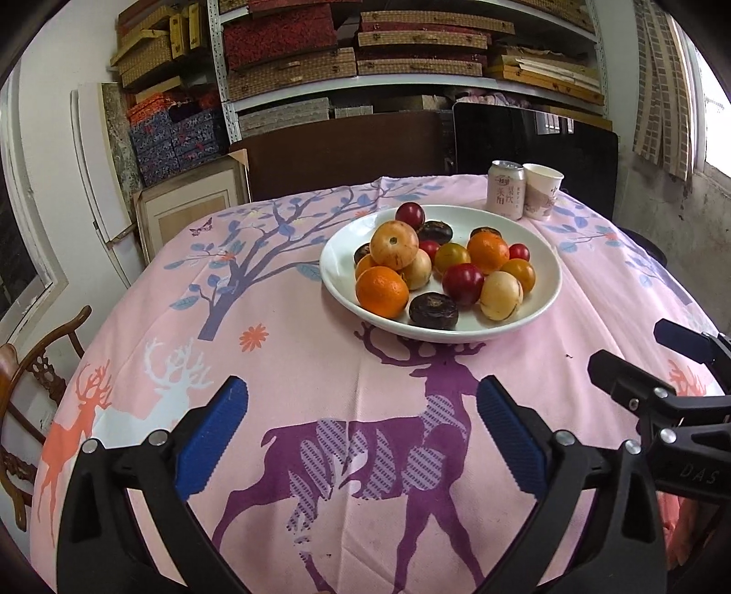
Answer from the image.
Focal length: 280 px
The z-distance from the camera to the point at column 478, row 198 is 0.471 m.
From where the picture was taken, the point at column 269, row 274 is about 0.336 m away.
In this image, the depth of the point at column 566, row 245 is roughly 0.317 m.
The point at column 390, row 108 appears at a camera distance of 1.041 m.
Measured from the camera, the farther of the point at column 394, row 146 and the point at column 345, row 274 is the point at column 394, row 146.
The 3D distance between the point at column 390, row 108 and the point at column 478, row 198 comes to 0.888 m.
